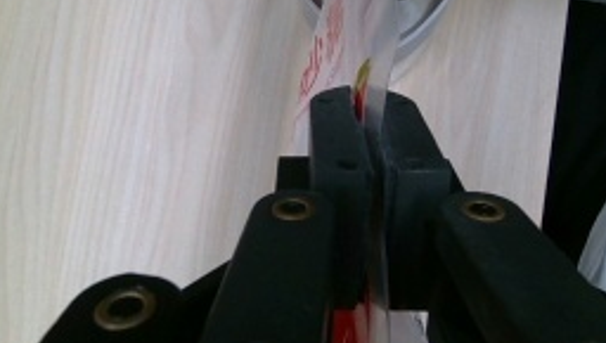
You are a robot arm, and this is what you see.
### Where along the depth axis is the spot at (289, 173), counting from the camera? A rough figure will do.
Approximately 10 cm.

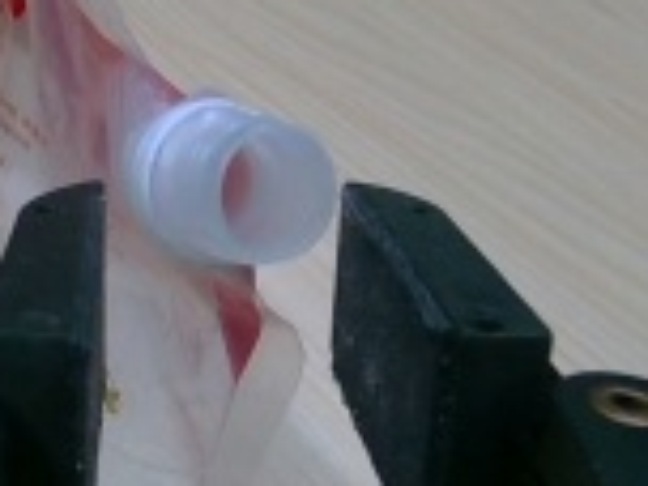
### Where along the depth axis is the spot at (633, 232), counting from the camera? A rough figure will do.
Approximately 39 cm.

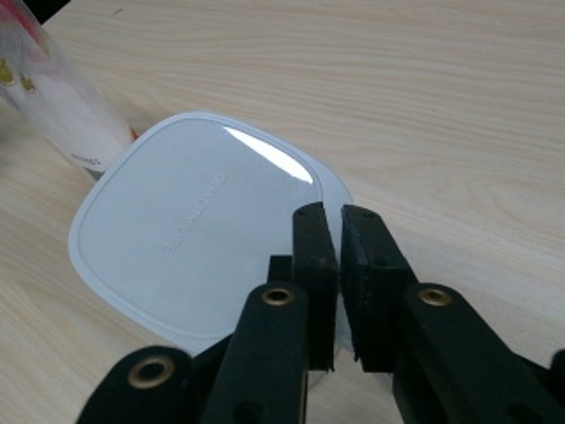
### Where along the depth axis is the spot at (128, 75), counting from the camera? A rough figure will do.
Approximately 41 cm.

